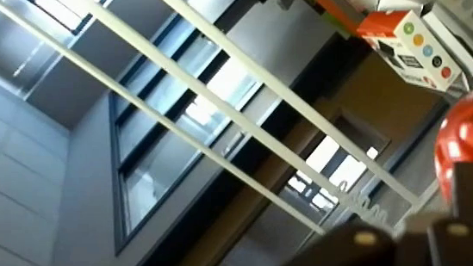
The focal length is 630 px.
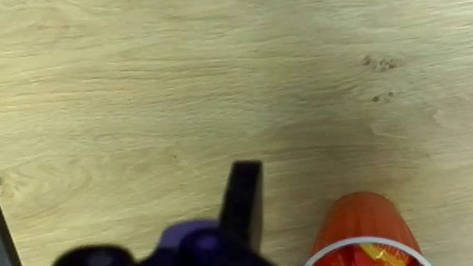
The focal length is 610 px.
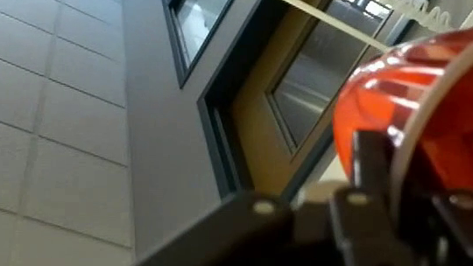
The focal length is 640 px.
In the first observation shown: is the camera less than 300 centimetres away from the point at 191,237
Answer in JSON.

{"answer": false}

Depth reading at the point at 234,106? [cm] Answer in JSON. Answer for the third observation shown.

{"answer_cm": 384}

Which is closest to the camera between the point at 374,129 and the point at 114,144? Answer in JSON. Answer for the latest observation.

{"answer": "point at 374,129"}

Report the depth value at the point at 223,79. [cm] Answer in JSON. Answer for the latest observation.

{"answer_cm": 381}

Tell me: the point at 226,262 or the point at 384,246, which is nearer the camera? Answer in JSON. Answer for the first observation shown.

{"answer": "point at 384,246"}

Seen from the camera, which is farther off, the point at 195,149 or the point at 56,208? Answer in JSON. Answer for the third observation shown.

{"answer": "point at 195,149"}

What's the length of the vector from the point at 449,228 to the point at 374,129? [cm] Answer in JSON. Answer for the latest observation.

{"answer_cm": 6}

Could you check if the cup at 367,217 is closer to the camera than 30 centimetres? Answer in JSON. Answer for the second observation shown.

{"answer": false}

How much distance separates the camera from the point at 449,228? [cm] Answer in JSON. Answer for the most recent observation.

{"answer_cm": 12}

